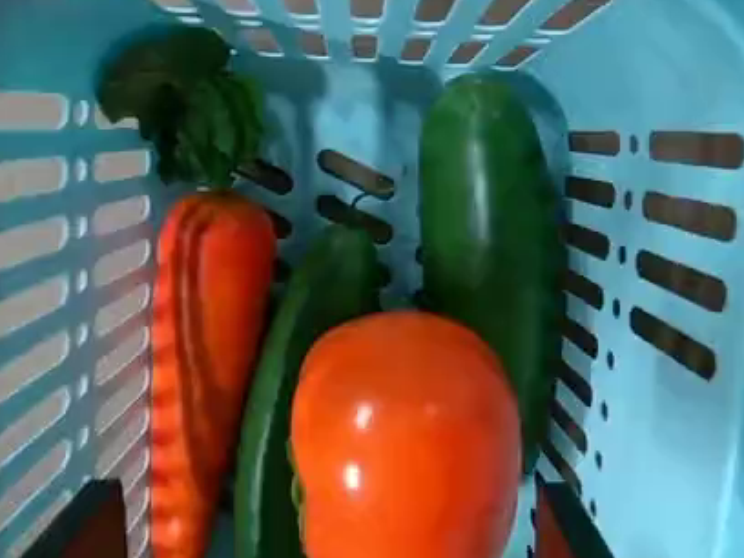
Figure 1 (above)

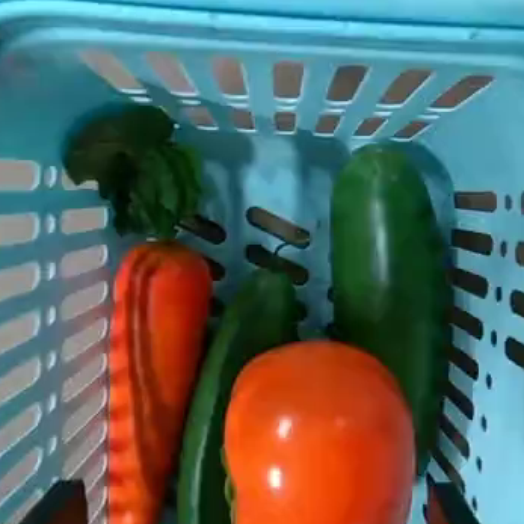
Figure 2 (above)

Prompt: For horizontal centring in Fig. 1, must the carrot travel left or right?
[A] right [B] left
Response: [A] right

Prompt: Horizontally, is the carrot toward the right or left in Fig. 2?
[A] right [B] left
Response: [B] left

